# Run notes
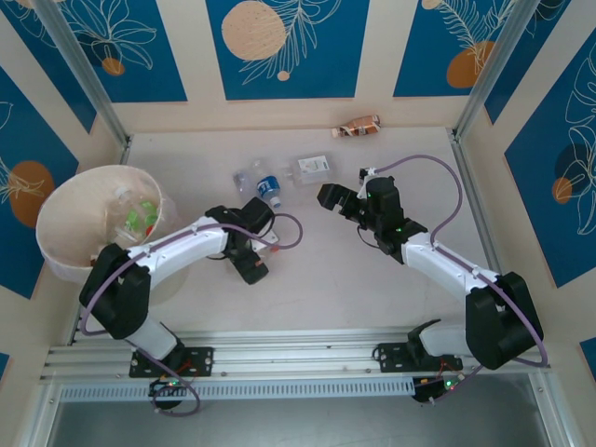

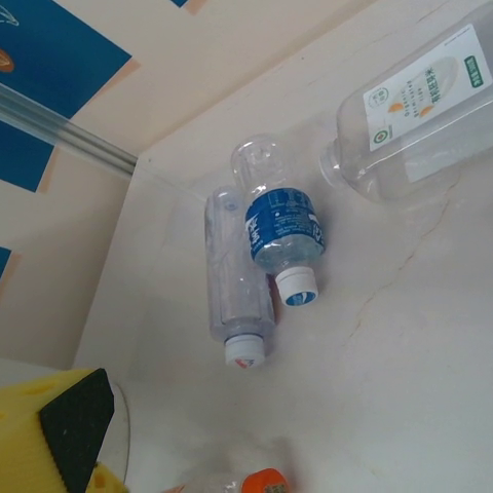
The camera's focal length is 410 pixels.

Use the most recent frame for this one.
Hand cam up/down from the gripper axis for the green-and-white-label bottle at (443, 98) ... Up
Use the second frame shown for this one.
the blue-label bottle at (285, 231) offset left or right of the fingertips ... 1.7 cm left
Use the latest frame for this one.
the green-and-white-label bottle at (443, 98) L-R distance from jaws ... 8.6 cm right
